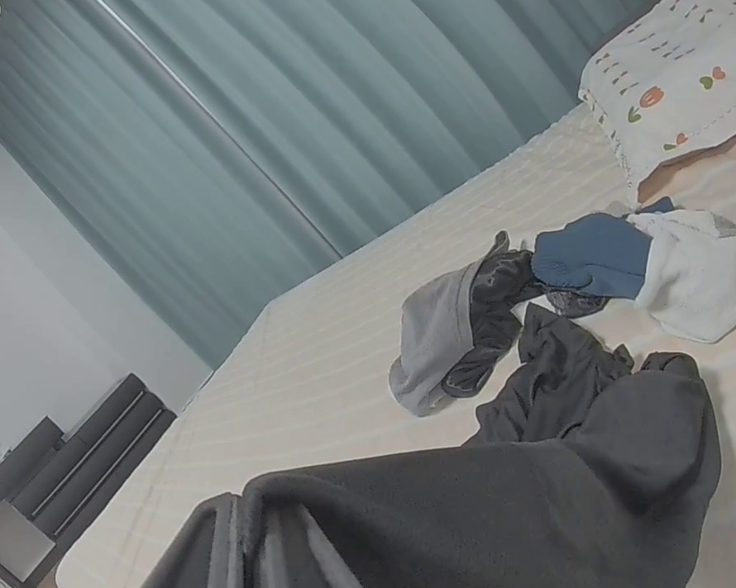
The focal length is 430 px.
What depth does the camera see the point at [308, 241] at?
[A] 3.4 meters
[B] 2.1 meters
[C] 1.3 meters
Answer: [B]
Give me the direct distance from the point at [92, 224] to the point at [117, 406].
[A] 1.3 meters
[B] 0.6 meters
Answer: [A]
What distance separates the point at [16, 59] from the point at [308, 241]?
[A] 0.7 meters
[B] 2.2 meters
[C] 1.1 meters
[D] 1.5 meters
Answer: [B]
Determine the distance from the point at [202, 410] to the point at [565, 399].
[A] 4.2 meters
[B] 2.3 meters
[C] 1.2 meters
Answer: [C]
